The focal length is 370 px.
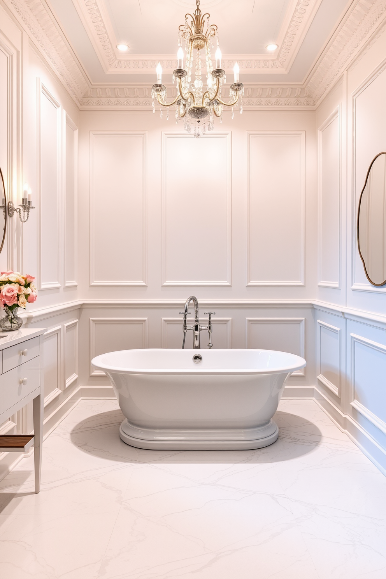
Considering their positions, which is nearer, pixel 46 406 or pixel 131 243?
pixel 46 406

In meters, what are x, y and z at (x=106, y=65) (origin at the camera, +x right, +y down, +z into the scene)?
(-0.70, -1.81, 3.02)

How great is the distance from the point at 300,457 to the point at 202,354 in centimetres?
107

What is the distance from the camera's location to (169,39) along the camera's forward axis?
109 inches

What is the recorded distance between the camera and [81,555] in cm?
149

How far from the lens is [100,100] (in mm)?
3369

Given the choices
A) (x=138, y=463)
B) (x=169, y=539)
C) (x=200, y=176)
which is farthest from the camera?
(x=200, y=176)

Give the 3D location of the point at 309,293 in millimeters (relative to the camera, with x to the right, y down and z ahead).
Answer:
(1073, 41, 3420)

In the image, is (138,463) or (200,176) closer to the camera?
(138,463)

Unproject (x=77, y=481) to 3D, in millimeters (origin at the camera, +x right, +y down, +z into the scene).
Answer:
(-630, 1047, 2037)

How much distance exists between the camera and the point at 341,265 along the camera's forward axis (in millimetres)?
2844

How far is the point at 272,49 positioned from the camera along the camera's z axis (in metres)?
2.85

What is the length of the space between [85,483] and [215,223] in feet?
7.51

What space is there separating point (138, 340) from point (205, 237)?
1.11 m

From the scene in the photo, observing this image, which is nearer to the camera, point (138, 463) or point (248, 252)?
point (138, 463)

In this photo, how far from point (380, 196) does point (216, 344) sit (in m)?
1.82

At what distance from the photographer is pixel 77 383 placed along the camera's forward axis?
3.36 m

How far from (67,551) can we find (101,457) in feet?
2.60

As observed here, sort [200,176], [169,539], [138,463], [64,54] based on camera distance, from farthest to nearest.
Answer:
[200,176], [64,54], [138,463], [169,539]

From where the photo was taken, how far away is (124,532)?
1631 mm

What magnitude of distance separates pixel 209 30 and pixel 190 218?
1.41m

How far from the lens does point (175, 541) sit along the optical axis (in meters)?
1.57

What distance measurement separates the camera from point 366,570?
1.42 metres
